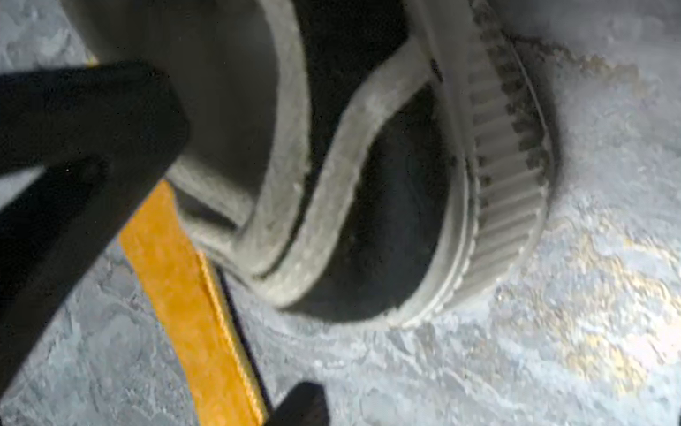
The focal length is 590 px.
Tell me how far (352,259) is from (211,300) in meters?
0.185

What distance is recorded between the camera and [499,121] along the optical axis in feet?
0.460

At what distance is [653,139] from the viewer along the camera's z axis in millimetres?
133

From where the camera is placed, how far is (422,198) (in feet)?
0.447

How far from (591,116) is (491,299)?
0.223 feet

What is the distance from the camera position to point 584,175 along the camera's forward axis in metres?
0.151

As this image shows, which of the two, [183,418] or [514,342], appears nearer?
[514,342]

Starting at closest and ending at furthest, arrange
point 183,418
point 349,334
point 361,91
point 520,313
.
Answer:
1. point 361,91
2. point 520,313
3. point 349,334
4. point 183,418

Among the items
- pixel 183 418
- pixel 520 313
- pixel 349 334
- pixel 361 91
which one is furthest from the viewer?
pixel 183 418

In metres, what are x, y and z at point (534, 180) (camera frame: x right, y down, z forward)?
(0.048, -0.007, 0.146)

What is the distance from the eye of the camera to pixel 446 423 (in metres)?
0.222

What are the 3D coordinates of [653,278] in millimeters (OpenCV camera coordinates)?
(79, 17, 144)

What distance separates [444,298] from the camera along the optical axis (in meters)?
0.147

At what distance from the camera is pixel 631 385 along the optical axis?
0.523 feet

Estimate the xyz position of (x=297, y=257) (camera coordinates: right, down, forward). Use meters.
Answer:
(-0.008, 0.008, 0.145)

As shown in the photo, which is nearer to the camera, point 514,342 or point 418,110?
point 418,110

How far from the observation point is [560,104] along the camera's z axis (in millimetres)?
150

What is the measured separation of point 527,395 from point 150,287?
0.742 feet

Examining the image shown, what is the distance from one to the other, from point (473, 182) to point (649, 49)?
52 millimetres

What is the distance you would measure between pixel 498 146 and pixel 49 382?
0.488m

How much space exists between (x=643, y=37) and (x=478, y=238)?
60 millimetres

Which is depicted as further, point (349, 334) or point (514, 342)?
point (349, 334)

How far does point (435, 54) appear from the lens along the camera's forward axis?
0.436 feet
